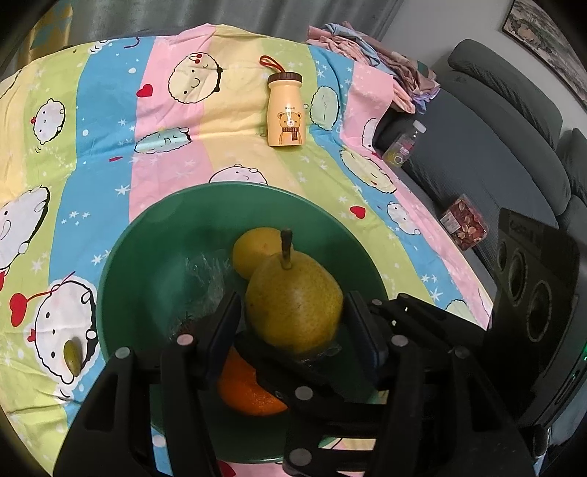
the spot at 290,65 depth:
35 cm
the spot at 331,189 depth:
36 cm
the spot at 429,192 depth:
57 cm
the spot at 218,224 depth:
20 cm
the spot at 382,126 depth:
63 cm
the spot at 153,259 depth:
16 cm
